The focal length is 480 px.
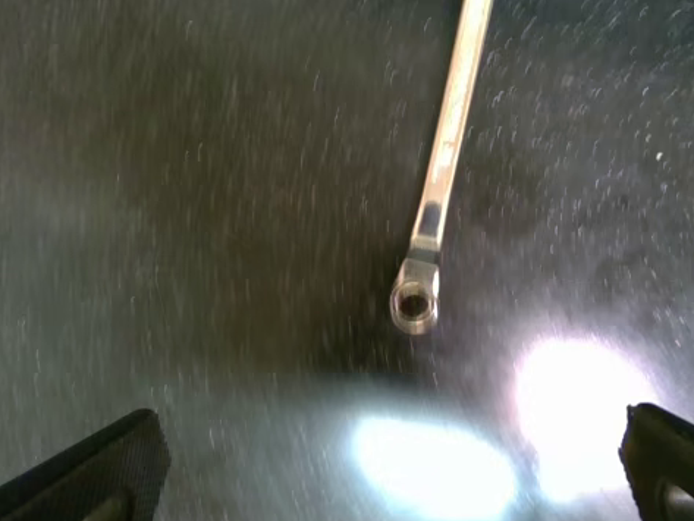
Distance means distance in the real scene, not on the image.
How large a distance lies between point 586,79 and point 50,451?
276 millimetres

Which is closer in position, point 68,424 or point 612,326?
point 612,326

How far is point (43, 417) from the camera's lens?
212 millimetres

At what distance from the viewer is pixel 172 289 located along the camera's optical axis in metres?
0.21

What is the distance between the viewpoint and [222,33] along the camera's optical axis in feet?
0.69

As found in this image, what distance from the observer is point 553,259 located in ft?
0.62

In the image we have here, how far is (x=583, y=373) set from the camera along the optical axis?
184mm

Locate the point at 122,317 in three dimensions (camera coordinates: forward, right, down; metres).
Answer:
(0.209, -0.095, 0.024)

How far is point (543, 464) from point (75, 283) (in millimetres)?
210

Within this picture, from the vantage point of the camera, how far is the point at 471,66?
19.0 centimetres

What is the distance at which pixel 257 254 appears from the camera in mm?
203

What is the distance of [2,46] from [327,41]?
0.14 meters

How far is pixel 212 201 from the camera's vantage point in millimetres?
207

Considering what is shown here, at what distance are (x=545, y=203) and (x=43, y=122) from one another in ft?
0.72

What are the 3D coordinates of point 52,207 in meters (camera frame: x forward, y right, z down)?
(0.216, -0.128, -0.023)

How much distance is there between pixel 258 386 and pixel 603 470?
14.3 cm

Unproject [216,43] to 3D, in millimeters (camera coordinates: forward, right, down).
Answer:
(211, -56, -94)

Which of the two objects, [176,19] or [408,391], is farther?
[176,19]

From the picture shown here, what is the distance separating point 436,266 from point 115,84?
16.0 centimetres

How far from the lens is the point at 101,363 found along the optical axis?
21.0cm
